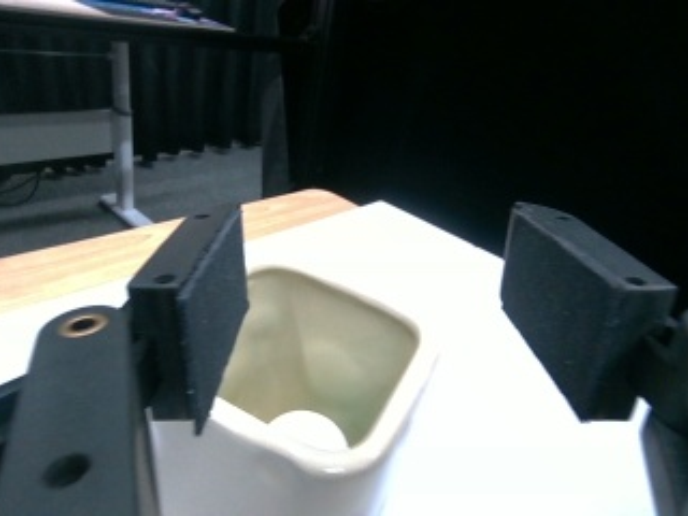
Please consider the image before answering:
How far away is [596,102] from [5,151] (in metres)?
1.631

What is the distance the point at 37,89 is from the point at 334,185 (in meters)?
1.221

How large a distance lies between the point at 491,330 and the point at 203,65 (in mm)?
2293

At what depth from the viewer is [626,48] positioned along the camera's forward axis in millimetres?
814

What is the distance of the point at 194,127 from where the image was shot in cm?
238.8

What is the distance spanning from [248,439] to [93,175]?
2.249 metres

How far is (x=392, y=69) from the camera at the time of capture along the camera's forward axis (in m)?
1.231

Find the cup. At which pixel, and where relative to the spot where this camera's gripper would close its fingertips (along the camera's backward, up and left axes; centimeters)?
(327, 355), offset (-8.5, -4.5, 1.1)

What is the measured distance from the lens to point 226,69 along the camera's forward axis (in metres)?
2.401

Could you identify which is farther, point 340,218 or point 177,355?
point 340,218

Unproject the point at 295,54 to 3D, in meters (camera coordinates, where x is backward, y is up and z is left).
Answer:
(-1.355, 0.592, 0.141)

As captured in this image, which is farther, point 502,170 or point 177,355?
point 502,170

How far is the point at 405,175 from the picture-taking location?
1.248 m

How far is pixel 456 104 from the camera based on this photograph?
109.0 centimetres

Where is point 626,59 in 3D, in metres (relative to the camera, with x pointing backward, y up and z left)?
(-0.817, 0.350, -0.497)

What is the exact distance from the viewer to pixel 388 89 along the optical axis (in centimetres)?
124.9

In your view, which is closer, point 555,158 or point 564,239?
point 564,239

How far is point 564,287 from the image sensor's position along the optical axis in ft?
0.303
